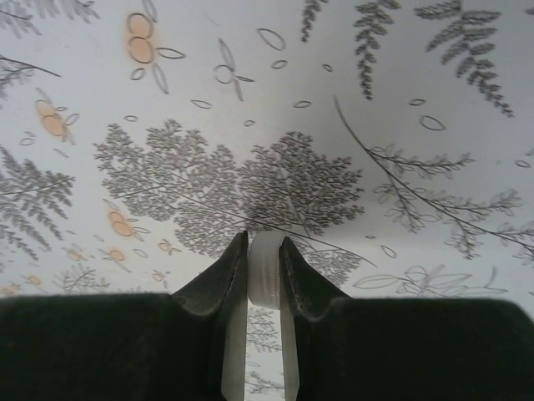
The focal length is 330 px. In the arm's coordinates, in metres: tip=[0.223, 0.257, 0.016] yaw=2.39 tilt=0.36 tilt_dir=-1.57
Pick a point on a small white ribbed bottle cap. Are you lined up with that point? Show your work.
Small white ribbed bottle cap: pixel (264, 267)
Where the gripper would land: (264, 241)
Error right in the image ≈ 0.004 m
Error up in the image ≈ 0.001 m
Image right, in the arm's axes = (cos(yaw), sin(yaw)) = (cos(2.39), sin(2.39)) = (-0.731, 0.683)
Image up, in the arm's axes = (-sin(yaw), cos(yaw)) = (-0.683, -0.731)
Move = error right * image right + error up * image up = 0.004 * (-0.731, 0.683) + 0.001 * (-0.683, -0.731) = (-0.004, 0.002) m
Target = tip + move = (0.223, 0.257) + (-0.004, 0.002) = (0.219, 0.259) m
Distance to move = sqrt((-0.004)^2 + 0.002^2) = 0.004 m
Lined up (within 0.02 m)? 0.004 < 0.02, so yes
